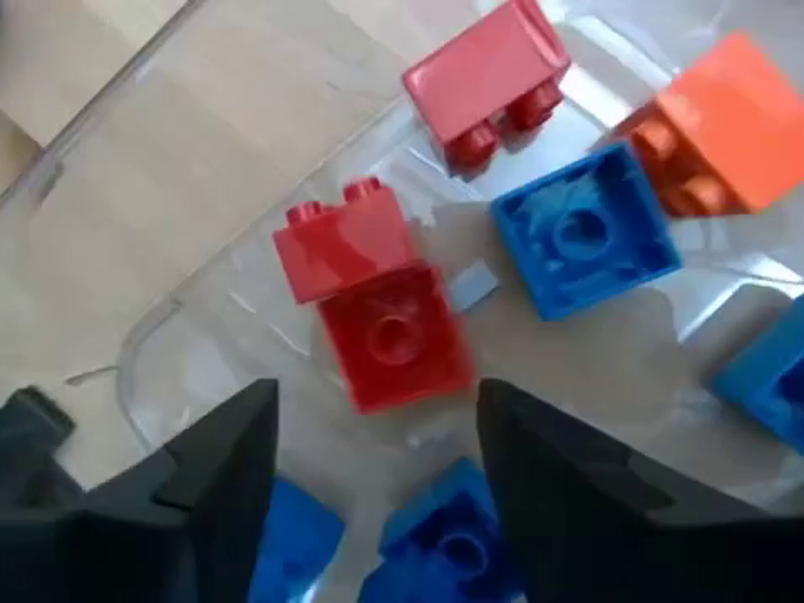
What's the left/right, up/down, in/out move that gets the jaws onto the orange block?
It's 7.3 cm to the right, 5.2 cm up and 2.0 cm forward.
